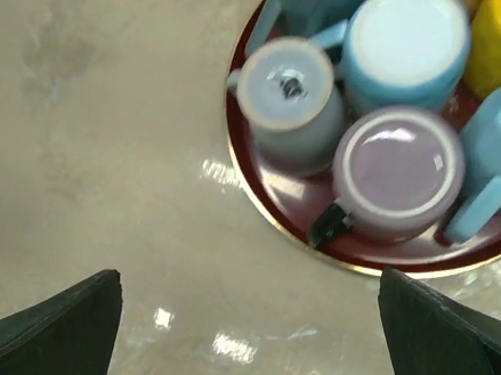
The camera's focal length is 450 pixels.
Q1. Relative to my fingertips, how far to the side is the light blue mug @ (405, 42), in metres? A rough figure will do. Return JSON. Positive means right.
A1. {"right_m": 0.10}

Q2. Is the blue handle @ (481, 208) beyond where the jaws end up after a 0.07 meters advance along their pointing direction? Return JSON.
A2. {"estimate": true}

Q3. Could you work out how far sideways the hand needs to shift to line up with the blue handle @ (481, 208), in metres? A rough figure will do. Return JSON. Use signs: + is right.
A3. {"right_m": 0.15}

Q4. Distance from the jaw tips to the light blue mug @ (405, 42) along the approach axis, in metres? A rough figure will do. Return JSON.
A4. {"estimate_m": 0.20}

